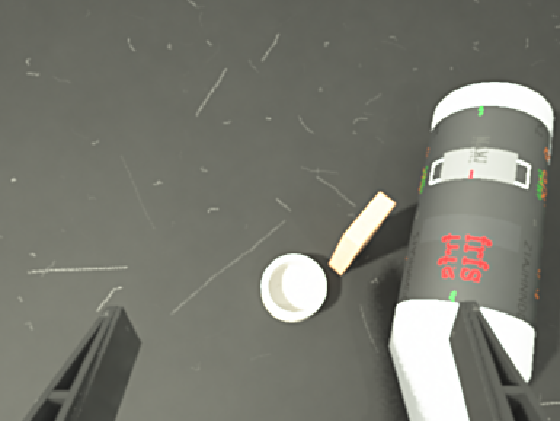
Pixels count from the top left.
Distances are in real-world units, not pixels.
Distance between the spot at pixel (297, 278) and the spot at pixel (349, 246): 5.4 cm
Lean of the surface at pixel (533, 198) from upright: 63 degrees
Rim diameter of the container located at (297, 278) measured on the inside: 3.1 cm
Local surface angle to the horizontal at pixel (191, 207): 0 degrees
